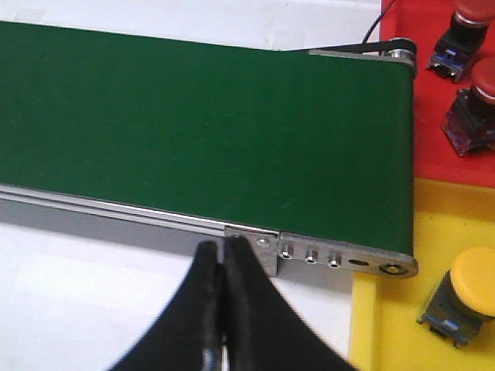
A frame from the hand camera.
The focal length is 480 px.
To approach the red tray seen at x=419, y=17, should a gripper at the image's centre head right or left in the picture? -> Right.
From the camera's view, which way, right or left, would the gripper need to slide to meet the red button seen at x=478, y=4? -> Right.
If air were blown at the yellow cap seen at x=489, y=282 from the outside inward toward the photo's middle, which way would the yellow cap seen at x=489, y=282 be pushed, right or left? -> Left.
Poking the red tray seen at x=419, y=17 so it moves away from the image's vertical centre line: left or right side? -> Left.
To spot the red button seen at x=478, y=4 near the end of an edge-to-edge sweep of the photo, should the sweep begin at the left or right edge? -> Left.
